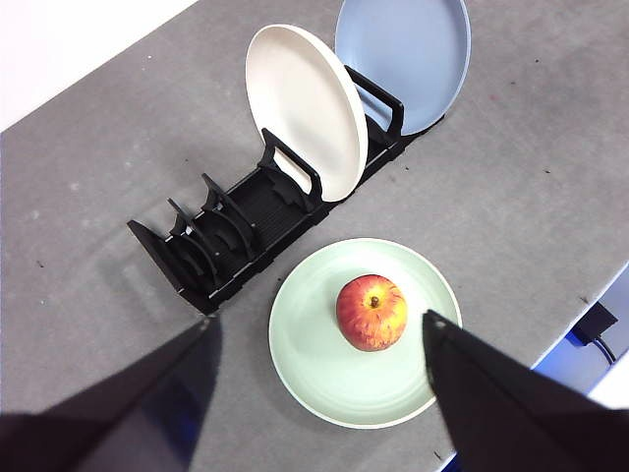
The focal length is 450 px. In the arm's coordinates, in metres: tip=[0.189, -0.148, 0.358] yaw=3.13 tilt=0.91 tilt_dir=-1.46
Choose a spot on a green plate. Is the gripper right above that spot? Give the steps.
Green plate: at (352, 387)
Spot straight below the gripper: (380, 452)
Error right in the image ≈ -0.024 m
Error up in the image ≈ 0.059 m
Image right, in the arm's axes = (cos(yaw), sin(yaw)) = (cos(3.13), sin(3.13)) = (-1.000, 0.012)
Image up, in the arm's axes = (-sin(yaw), cos(yaw)) = (-0.012, -1.000)
Move = error right · image right + error up · image up = -0.024 · (-1.000, 0.012) + 0.059 · (-0.012, -1.000) = (0.023, -0.059) m
Goal = tip + move = (0.189, -0.148) + (0.023, -0.059) = (0.212, -0.207) m
Distance to move = √(0.023² + (-0.059)²) = 0.063 m
Lined up (within 0.02 m)? 0.063 ≥ 0.02, so no
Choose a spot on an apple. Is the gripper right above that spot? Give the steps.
Apple: at (371, 309)
Spot straight below the gripper: (380, 452)
Error right in the image ≈ 0.005 m, ignoring height (the point only appears left of the landing spot because of the viewpoint)
Error up in the image ≈ 0.115 m
Image right, in the arm's axes = (cos(yaw), sin(yaw)) = (cos(3.13), sin(3.13)) = (-1.000, 0.012)
Image up, in the arm's axes = (-sin(yaw), cos(yaw)) = (-0.012, -1.000)
Move = error right · image right + error up · image up = 0.005 · (-1.000, 0.012) + 0.115 · (-0.012, -1.000) = (-0.006, -0.115) m
Goal = tip + move = (0.189, -0.148) + (-0.006, -0.115) = (0.183, -0.263) m
Distance to move = √((-0.006)² + (-0.115)²) = 0.115 m
Lined up (within 0.02 m)? 0.115 ≥ 0.02, so no
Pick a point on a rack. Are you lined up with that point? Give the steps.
Rack: at (212, 250)
Spot straight below the gripper: (380, 452)
Error right in the image ≈ -0.185 m
Error up in the image ≈ 0.221 m
Image right, in the arm's axes = (cos(yaw), sin(yaw)) = (cos(3.13), sin(3.13)) = (-1.000, 0.012)
Image up, in the arm's axes = (-sin(yaw), cos(yaw)) = (-0.012, -1.000)
Move = error right · image right + error up · image up = -0.185 · (-1.000, 0.012) + 0.221 · (-0.012, -1.000) = (0.182, -0.223) m
Goal = tip + move = (0.189, -0.148) + (0.182, -0.223) = (0.371, -0.371) m
Distance to move = √(0.182² + (-0.223)²) = 0.288 m
Lined up (within 0.02 m)? 0.288 ≥ 0.02, so no
